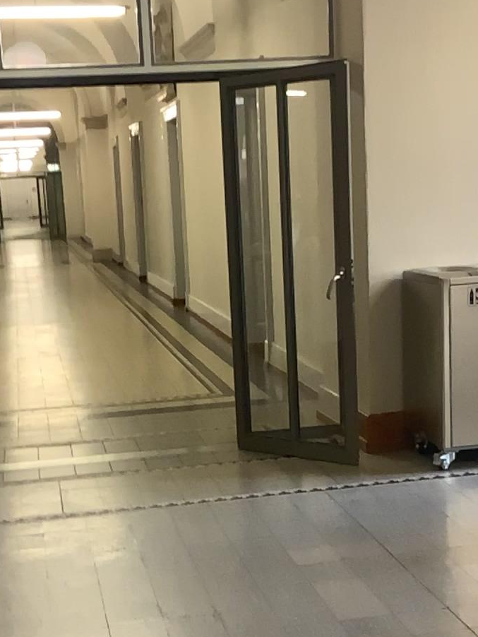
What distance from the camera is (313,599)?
13.4 feet

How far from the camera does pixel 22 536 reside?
4.90m

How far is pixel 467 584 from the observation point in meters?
4.15

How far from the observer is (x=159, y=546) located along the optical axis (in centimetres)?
471
